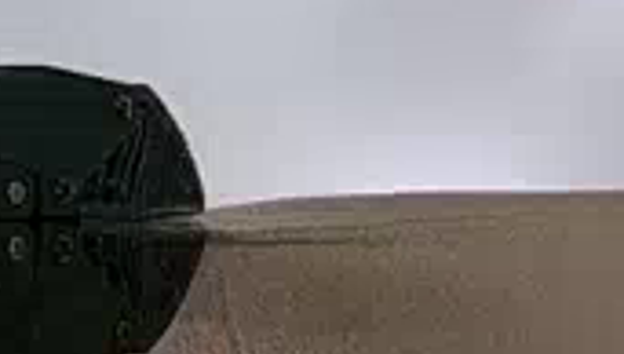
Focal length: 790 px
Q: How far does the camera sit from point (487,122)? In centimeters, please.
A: Approximately 42.3 cm
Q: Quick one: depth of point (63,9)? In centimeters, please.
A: Approximately 38.4 cm
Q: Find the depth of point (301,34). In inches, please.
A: Approximately 16.7 in
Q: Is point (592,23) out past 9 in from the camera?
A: Yes
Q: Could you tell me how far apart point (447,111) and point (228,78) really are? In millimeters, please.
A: Approximately 115 mm
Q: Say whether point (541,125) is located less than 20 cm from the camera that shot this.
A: No
